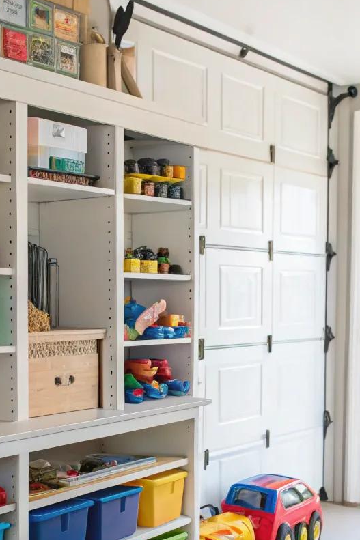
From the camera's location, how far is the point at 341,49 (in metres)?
4.44

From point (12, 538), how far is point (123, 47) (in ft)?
6.82

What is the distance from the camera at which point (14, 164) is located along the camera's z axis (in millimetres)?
2667

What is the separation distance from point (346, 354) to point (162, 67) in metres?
2.25

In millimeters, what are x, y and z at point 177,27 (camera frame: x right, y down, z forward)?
(-12, -1122, 3836)

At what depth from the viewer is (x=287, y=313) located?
4.71 meters

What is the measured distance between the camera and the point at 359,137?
506 centimetres

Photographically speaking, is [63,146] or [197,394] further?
[197,394]

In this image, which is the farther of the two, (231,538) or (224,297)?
(224,297)

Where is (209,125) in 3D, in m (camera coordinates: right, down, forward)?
(0.14, -0.71, 4.07)

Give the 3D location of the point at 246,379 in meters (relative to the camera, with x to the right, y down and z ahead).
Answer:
(0.36, 0.59, 4.36)

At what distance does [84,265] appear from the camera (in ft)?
10.3

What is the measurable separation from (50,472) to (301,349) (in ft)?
7.70

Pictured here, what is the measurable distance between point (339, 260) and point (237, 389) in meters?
1.30

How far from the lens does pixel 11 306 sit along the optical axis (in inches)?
104

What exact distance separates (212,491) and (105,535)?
1234 millimetres

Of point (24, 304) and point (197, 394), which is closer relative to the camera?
point (24, 304)

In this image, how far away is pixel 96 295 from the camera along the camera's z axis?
3112 millimetres

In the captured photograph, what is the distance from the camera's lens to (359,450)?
198 inches

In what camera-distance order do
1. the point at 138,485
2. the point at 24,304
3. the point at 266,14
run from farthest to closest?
the point at 266,14 → the point at 138,485 → the point at 24,304

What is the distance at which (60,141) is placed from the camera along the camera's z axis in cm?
289

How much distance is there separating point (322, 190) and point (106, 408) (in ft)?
8.32

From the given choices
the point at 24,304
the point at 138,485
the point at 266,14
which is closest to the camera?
the point at 24,304
